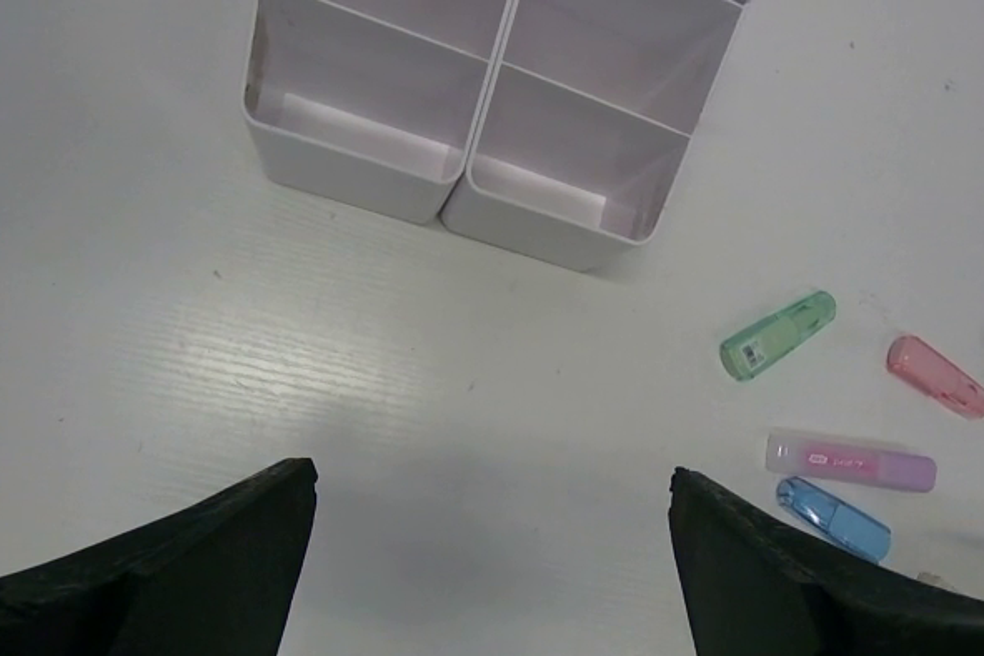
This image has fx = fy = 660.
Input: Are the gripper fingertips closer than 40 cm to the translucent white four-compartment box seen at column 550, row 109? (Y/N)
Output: Y
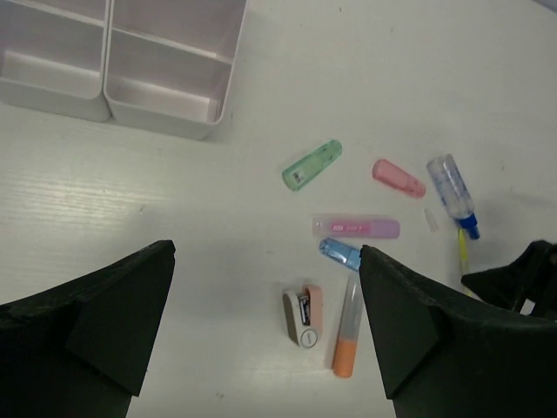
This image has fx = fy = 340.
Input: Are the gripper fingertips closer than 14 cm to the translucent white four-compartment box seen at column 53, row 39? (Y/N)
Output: N
